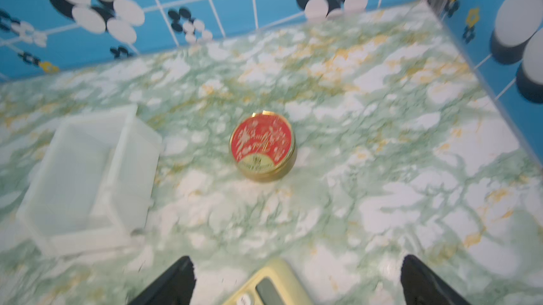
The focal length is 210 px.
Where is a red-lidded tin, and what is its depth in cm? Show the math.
Position in the image: (263, 146)
Endpoints: (255, 113), (271, 180)
Size in the image = sqrt((271 - 255)^2 + (180 - 113)^2) = 69 px
Physical size: about 10.4 cm
Distance = focal length * physical size / size in the image = 210 * 10.4 / 69 = 31.7 cm
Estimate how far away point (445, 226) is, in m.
0.271
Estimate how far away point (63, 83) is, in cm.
48.6
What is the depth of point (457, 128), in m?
0.334
